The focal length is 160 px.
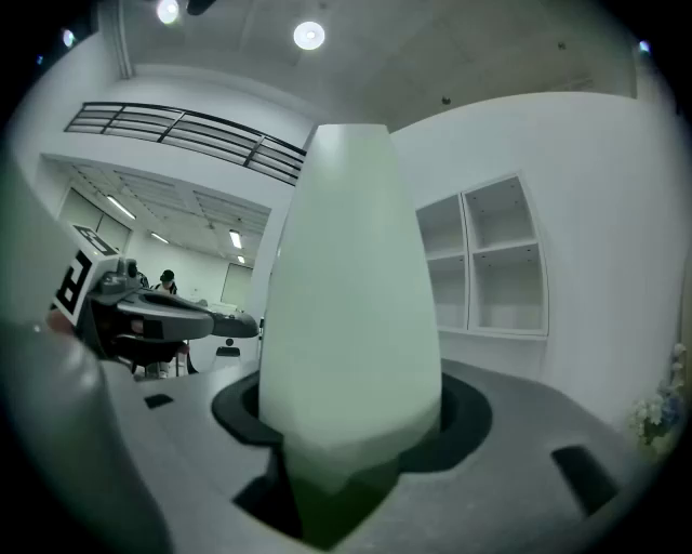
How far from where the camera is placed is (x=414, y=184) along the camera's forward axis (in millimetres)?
1225

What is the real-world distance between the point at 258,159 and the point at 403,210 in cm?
301.4

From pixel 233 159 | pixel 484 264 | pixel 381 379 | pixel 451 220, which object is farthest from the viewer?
pixel 233 159

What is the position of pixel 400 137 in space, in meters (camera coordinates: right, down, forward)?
(0.626, -1.604, 1.575)

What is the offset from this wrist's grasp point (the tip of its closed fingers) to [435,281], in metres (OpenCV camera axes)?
(0.539, 0.005, 0.820)

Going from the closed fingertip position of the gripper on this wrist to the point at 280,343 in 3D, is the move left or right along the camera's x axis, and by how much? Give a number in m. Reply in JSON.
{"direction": "left", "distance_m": 0.019}

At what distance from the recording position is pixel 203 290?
496.8cm

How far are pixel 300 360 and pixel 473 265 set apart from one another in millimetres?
732

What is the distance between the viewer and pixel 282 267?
0.238 feet

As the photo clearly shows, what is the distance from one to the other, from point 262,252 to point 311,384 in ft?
6.67

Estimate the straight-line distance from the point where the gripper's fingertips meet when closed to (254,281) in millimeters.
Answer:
1928

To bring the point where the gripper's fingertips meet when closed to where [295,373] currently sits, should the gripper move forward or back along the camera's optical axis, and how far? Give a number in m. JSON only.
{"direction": "back", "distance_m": 0.054}

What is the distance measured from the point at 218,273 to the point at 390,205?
7.31 metres

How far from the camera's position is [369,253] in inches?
2.86

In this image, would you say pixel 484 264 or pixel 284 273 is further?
pixel 484 264

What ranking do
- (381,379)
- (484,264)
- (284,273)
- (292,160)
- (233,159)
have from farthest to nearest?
1. (292,160)
2. (233,159)
3. (484,264)
4. (284,273)
5. (381,379)

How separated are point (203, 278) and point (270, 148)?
556.2 centimetres

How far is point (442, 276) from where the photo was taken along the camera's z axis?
890 millimetres

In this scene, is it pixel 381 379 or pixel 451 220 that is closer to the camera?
pixel 381 379

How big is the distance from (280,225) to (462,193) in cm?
193.4

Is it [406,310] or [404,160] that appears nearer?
[406,310]

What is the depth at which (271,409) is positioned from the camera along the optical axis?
0.05 m

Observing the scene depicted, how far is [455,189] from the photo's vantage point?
0.90m

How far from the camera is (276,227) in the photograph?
1.92 meters

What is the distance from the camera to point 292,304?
0.06 m

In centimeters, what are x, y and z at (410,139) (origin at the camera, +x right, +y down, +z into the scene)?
(67.5, -144.6, 141.6)

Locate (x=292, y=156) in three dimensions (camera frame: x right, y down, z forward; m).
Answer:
(-0.943, -1.967, 2.351)
